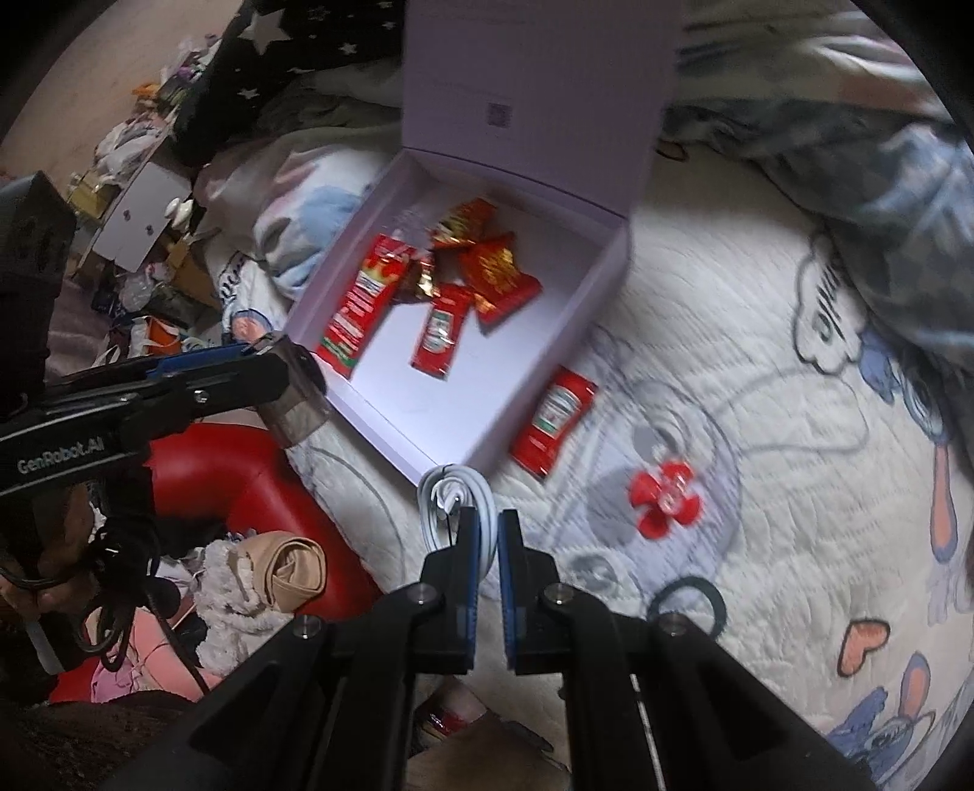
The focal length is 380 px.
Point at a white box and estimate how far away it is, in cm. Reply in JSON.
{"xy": [596, 135], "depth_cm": 18.0}
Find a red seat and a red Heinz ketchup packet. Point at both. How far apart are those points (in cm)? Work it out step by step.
Red seat: pixel (231, 473), depth ≈ 47.1 cm
Red Heinz ketchup packet: pixel (437, 344), depth ≈ 30.2 cm
Gap in the image plane ≈ 37.5 cm
Depth gap = 47.1 - 30.2 = 16.9 cm
Distance = √(gap in the image plane² + depth gap²) = √(37.5² + 16.9²) = 41.1 cm
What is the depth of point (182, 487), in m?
0.414
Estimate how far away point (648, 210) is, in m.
0.273
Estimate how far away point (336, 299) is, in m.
0.321
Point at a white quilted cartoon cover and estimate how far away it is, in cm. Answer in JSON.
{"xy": [735, 358], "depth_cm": 23.3}
